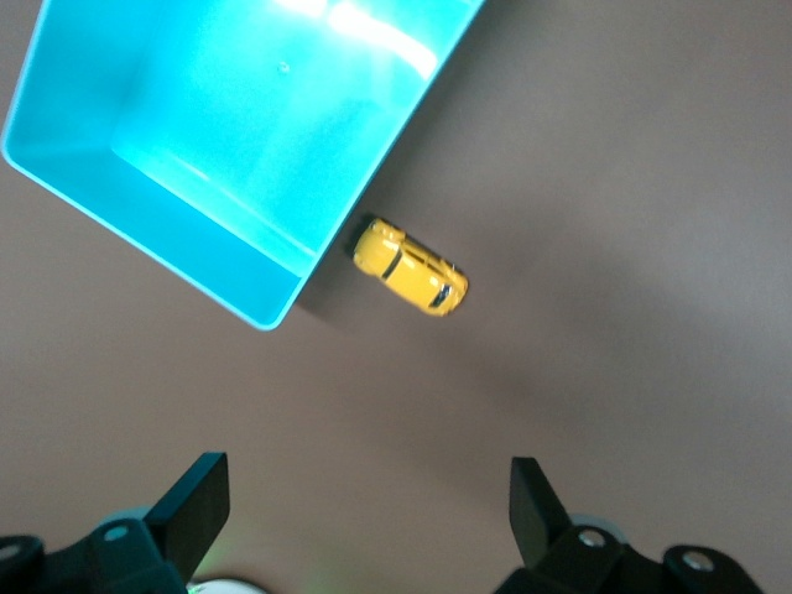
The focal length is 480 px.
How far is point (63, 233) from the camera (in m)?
0.48
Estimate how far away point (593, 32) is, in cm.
36.7
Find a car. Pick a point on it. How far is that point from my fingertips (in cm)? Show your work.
Where the fingertips would meet: pixel (369, 483), depth ≈ 16.4 cm
Car: pixel (427, 281), depth ≈ 41.4 cm
Forward = object depth − fingertip depth = 41.4 − 16.4 = 25.0 cm
Right of the fingertips ≈ 3.4 cm
Down from the fingertips ≈ -8.0 cm
Total distance = √(forward² + right² + down²) = √(25.0² + 3.4² + (-8.0)²) = 26.5 cm
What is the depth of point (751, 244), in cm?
40.3
